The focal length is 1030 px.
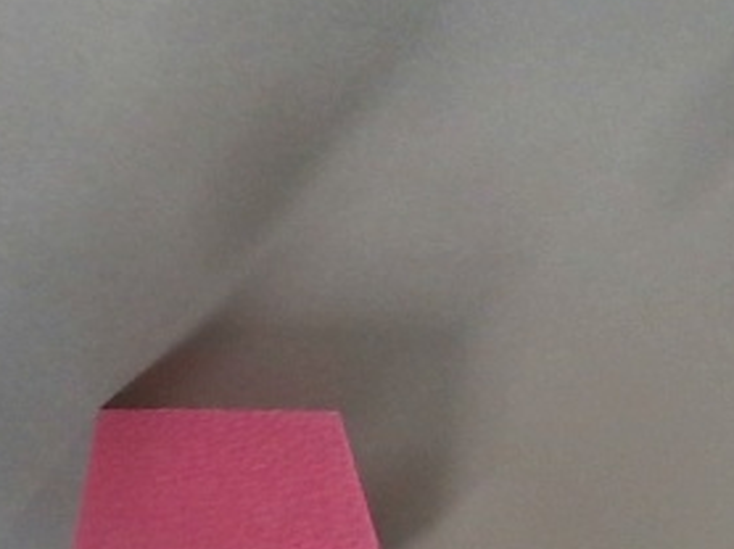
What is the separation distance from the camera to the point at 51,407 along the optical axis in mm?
235

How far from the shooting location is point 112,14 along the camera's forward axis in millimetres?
205

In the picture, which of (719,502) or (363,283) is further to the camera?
(719,502)

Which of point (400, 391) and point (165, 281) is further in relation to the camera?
point (400, 391)

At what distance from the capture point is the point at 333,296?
0.236 meters

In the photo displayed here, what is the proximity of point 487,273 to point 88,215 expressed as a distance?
0.092m

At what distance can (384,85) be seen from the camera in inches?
8.66

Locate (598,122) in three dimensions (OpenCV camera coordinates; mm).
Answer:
(51, -33, 231)

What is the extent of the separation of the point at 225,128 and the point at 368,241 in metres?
0.041

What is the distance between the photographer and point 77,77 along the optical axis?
20.8 centimetres

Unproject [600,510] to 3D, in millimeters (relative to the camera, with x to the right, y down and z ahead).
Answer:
(61, 62, 271)

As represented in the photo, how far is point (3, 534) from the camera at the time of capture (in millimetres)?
245

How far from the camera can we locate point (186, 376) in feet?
0.779

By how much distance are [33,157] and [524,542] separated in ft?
0.520

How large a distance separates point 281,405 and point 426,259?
4.9 centimetres

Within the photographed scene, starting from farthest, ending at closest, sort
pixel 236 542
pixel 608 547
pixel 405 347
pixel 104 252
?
pixel 608 547 > pixel 405 347 > pixel 104 252 > pixel 236 542

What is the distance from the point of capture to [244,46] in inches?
8.34

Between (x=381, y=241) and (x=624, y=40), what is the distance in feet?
0.222

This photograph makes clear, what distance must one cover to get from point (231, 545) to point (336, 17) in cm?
10.8

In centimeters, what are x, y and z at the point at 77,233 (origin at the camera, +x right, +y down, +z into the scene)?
(-6.4, -0.9, 22.0)

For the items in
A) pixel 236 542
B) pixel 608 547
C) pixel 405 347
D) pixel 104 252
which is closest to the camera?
pixel 236 542

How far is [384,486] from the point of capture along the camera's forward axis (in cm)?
25.7

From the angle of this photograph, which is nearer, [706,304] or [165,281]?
[165,281]
